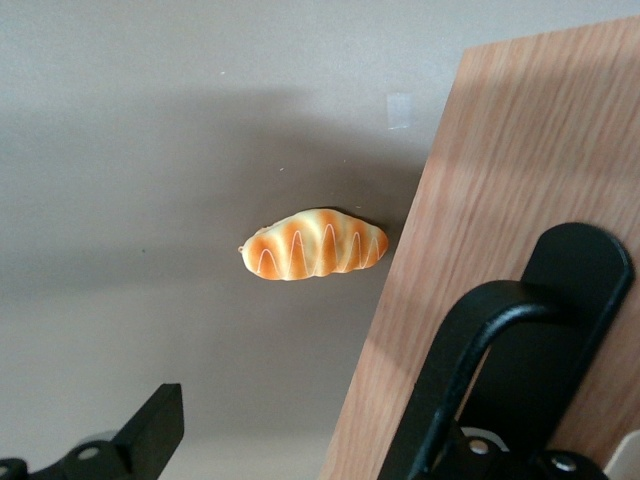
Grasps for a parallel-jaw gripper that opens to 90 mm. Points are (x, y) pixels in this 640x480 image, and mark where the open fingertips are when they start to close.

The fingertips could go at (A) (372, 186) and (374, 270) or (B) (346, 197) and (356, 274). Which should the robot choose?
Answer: B

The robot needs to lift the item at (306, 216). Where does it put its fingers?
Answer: [[316, 195], [316, 278]]

